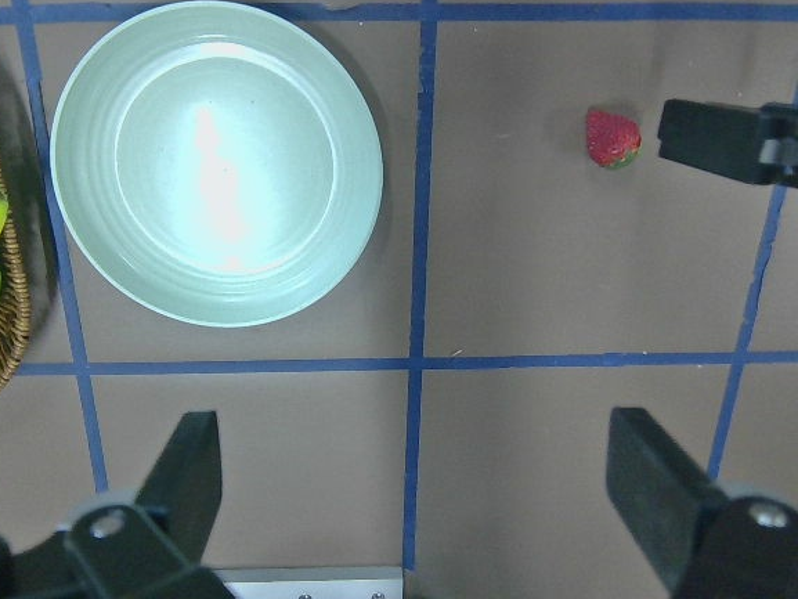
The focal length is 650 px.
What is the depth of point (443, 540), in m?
0.529
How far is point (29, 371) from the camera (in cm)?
46.0
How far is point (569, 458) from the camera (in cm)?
50.4
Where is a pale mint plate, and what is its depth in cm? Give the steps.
Pixel: (219, 162)
Edge pixels: (51, 163), (381, 163)
Size in the image = 381 − 51 = 330 px
Actual size ≈ 19.6 cm
Distance = focal length × actual size / size in the image = 650 × 19.6 / 330 = 38.6 cm
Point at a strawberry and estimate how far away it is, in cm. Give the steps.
Pixel: (611, 134)
Edge pixels: (614, 114), (614, 168)
Size in the image = 168 − 114 = 54 px
Actual size ≈ 3.3 cm
Distance = focal length × actual size / size in the image = 650 × 3.3 / 54 = 39.7 cm
